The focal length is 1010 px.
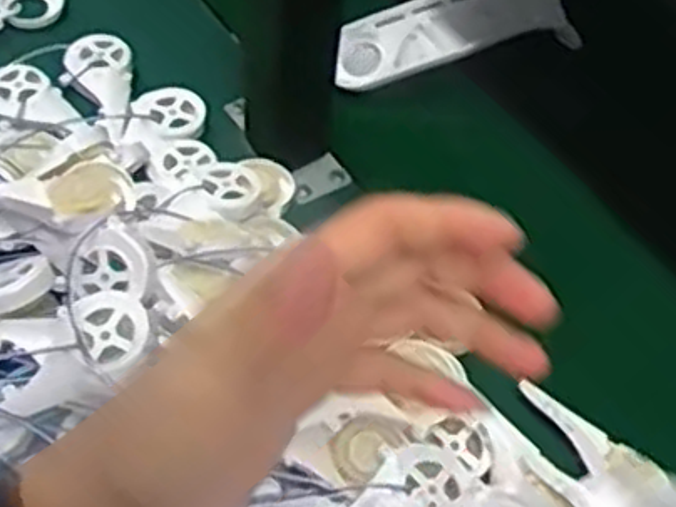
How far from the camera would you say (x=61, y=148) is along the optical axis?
58.0 centimetres

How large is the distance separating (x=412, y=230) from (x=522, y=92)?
55.9cm

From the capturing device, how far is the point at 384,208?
0.308m

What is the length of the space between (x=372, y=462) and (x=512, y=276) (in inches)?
7.97

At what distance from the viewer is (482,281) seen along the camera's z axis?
1.059 feet

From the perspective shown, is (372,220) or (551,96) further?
(551,96)

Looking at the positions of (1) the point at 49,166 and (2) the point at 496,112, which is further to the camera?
(2) the point at 496,112

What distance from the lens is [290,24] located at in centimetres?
61.0

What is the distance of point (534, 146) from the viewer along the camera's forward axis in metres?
0.868

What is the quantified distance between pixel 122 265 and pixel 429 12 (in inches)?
12.81

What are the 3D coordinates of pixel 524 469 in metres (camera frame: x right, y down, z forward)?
(0.094, 0.109, 0.513)

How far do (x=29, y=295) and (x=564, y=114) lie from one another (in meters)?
0.505

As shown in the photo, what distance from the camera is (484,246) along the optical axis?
316mm

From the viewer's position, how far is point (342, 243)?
307 millimetres

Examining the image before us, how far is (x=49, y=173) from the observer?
56.4cm

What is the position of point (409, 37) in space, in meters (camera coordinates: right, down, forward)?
(0.052, -0.157, 0.729)

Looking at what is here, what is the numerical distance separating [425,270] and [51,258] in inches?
11.08

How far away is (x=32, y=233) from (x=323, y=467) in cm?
19.7

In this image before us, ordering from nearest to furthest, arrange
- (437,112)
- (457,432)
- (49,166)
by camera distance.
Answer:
(457,432)
(49,166)
(437,112)

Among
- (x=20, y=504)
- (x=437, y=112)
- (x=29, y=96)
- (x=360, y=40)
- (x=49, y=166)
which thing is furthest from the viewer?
(x=437, y=112)

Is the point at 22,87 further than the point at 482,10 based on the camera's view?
No

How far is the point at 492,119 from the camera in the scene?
85.1 centimetres

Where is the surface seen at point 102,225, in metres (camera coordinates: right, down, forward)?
(-0.121, -0.015, 0.522)
